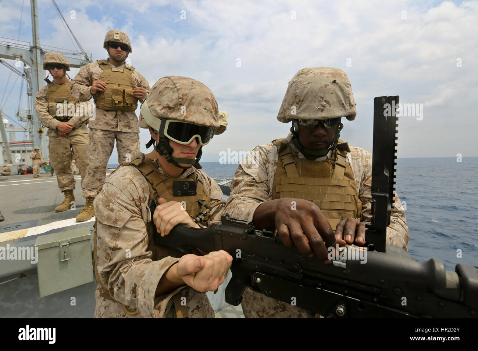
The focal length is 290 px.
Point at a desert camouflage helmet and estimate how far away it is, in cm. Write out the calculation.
Pixel: (181, 104)
Edges: (145, 101), (226, 112)
Span in pixels = √((226 - 145)² + (112 - 101)²) = 82 px
True span ≈ 26.8 cm
Distance = focal length · true span / span in pixels = 290 · 26.8 / 82 = 94.8 cm
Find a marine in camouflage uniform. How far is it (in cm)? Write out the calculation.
Pixel: (310, 178)
Edges: (285, 315), (329, 67)
Span in pixels = √((329 - 285)² + (315 - 67)²) = 252 px
True span ≈ 93.1 cm
Distance = focal length · true span / span in pixels = 290 · 93.1 / 252 = 107.1 cm
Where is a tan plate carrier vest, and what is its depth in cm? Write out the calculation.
Pixel: (154, 193)
Edges: (129, 313), (167, 177)
Span in pixels = √((167 - 129)² + (313 - 177)²) = 141 px
True span ≈ 48.2 cm
Distance = focal length · true span / span in pixels = 290 · 48.2 / 141 = 99.1 cm
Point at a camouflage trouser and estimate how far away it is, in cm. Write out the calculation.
Pixel: (269, 307)
Edges: (242, 301), (313, 316)
Span in pixels = √((313 - 242)² + (316 - 301)²) = 73 px
True span ≈ 27.1 cm
Distance = focal length · true span / span in pixels = 290 · 27.1 / 73 = 107.7 cm
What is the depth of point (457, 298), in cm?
61.2
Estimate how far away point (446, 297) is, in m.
0.622
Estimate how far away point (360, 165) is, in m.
1.142
